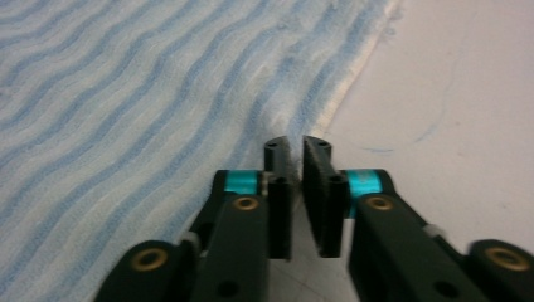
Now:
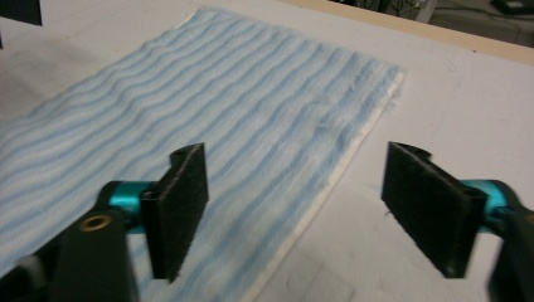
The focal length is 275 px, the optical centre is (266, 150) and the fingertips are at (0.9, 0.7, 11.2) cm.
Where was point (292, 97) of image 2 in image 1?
[245, 20]
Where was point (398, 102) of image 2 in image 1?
[399, 27]
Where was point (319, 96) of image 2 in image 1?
[285, 18]
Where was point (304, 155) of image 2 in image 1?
[264, 108]
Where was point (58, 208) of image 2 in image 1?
out of view
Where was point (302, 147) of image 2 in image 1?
[261, 93]
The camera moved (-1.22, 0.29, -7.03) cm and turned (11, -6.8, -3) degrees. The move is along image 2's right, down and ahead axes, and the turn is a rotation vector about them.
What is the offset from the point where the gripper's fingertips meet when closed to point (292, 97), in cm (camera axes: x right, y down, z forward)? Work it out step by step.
In image 1: (245, 20)
Lens distortion: small
Without the rotation = (245, 20) rotated by (-11, 6.8, 3) degrees = (283, 80)
Disparity in y = 80 - 97 = -17 px
Pixels from centre = 80 - 150 = -70 px
Depth = (focal length · move down - pixels from centre · move ahead) / disparity = (275 · 0.29 - (-70) · (-7.03)) / (-17) = (79.75 - 492.1) / (-17) = -412.35 / (-17) = 24.3 cm
Right of the camera = (x - centre x) · depth / focal length = (292 - 266) · 24.3 / 275 = 2.3 cm
Down from the camera = (y - centre y) · depth / focal length = (97 - 150) · 24.3 / 275 = -4.7 cm
From the fingertips = (right, down, depth) - fingertips = (2.3, -4.7, 24.3) - (0.9, 0.7, 11.2) = (1.4, -5.4, 13.1) cm
Between the fingers? no
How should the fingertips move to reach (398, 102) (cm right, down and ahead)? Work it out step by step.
In image 1: (399, 27)
Lens distortion: small
Without the rotation = (399, 27) rotated by (-11, 6.8, 3) degrees = (437, 88)
Disparity in x = 437 - 398 = 39 px
Pixels from centre = 437 - 266 = 171 px
Depth = (focal length · move right - pixels from centre · move ahead) / disparity = (275 · (-1.22) - 171 · (-7.03)) / 39 = (-335.5 - (-1202.13)) / 39 = 866.63 / 39 = 22.2 cm
Right of the camera = (x - centre x) · depth / focal length = (398 - 266) · 22.2 / 275 = 10.7 cm
Down from the camera = (y - centre y) · depth / focal length = (102 - 150) · 22.2 / 275 = -3.9 cm
From the fingertips = (right, down, depth) - fingertips = (10.7, -3.9, 22.2) - (0.9, 0.7, 11.2) = (9.8, -4.6, 11.0) cm
Between the fingers? no
